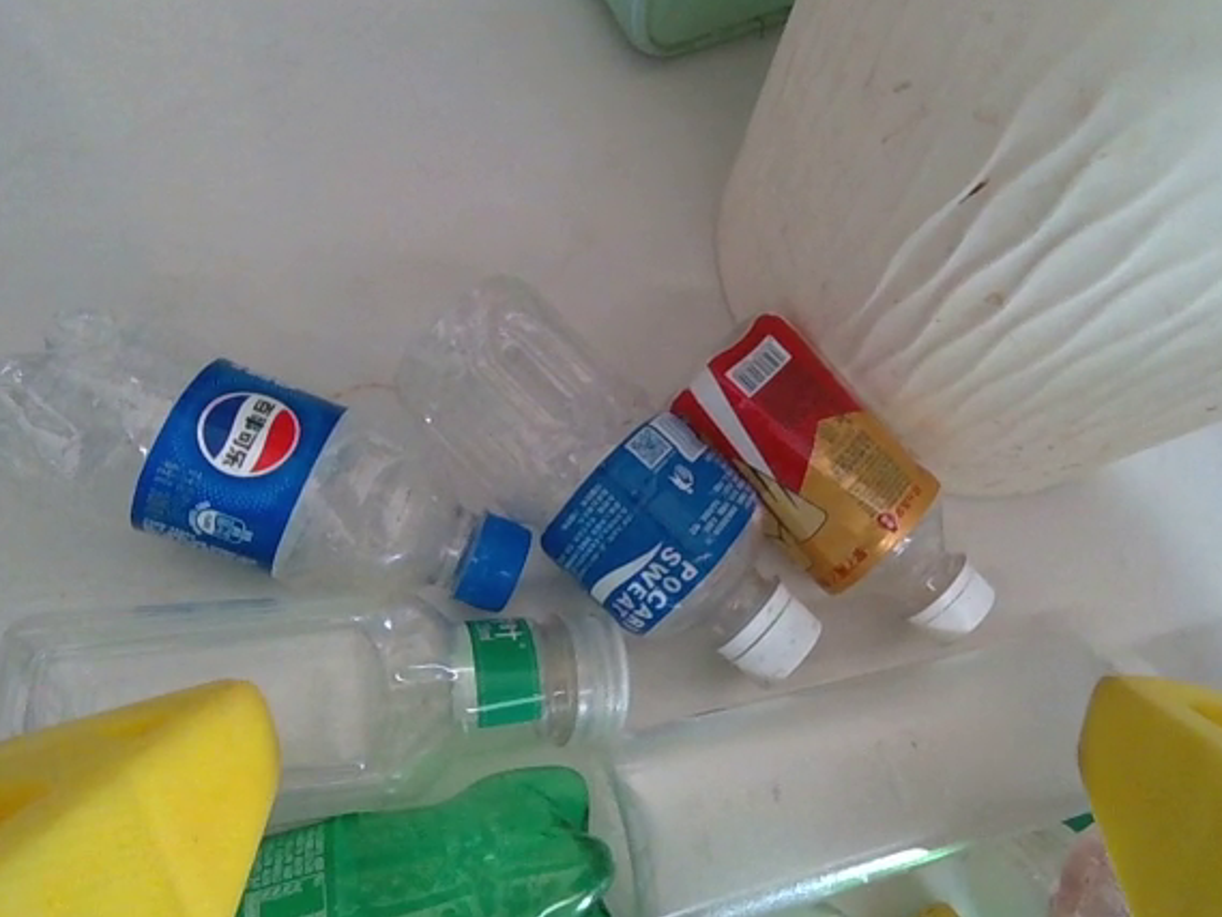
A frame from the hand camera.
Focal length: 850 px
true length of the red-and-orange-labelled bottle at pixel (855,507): 13 cm.
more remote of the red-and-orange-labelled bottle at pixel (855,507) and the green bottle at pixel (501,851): The red-and-orange-labelled bottle.
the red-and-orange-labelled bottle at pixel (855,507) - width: 5 cm.
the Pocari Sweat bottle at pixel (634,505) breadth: 6 cm.
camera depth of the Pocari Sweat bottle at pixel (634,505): 26 cm.
